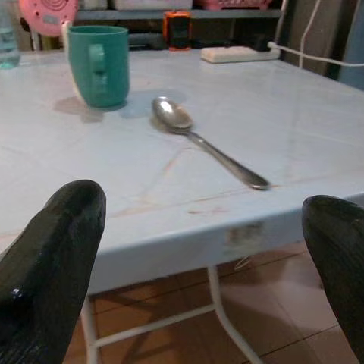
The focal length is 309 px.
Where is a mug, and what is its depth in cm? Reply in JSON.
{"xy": [96, 64], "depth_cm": 35.1}
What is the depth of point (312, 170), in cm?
29.4
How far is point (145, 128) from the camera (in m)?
0.366
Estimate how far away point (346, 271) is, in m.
0.074
